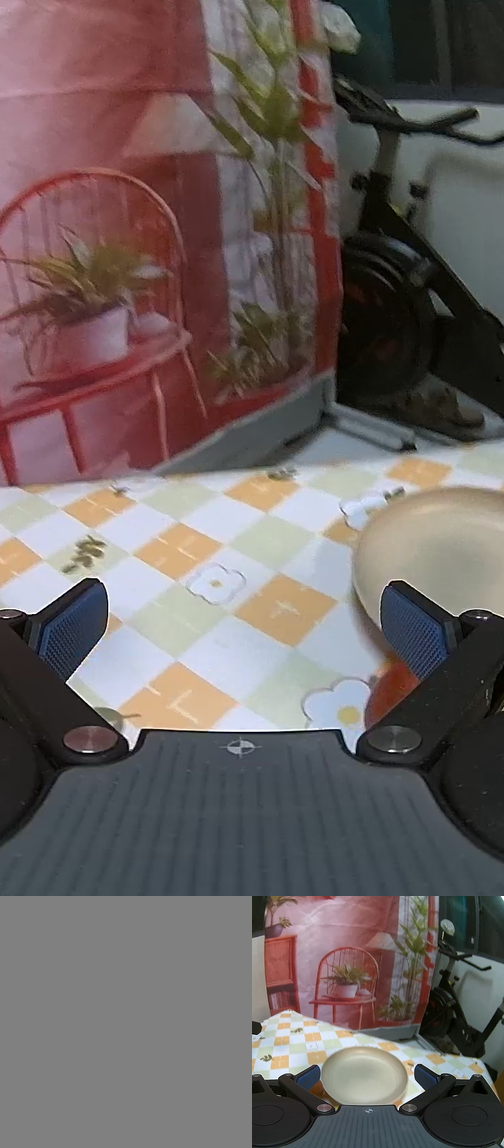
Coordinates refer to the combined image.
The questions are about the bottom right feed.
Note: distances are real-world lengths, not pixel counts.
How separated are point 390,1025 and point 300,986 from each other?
2.449ft

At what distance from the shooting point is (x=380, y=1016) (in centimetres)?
111.4

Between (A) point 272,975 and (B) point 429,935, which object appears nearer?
(A) point 272,975

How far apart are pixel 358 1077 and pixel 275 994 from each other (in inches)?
29.83

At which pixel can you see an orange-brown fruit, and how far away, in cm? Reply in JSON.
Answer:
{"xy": [318, 1090], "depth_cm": 24.6}

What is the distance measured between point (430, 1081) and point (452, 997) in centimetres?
118.5

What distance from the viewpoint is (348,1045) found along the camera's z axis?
43.2 cm

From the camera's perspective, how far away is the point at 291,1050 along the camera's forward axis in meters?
0.364

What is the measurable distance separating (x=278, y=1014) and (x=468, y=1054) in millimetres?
1291

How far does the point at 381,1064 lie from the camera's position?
36.0cm

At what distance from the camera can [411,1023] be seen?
128.0 cm

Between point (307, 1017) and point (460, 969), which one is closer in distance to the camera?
point (307, 1017)

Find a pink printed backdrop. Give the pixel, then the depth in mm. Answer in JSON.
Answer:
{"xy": [345, 954], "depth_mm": 802}

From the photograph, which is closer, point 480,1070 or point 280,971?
point 480,1070

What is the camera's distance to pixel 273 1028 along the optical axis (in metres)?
0.453

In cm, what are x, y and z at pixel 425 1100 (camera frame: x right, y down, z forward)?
(2.4, 3.8, 6.1)

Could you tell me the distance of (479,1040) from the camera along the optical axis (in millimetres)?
873

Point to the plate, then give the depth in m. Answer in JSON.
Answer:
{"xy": [364, 1076], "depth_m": 0.318}

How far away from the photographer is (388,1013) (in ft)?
3.731

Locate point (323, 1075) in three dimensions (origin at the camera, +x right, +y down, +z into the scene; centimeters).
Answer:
(-11.9, 11.5, 28.5)
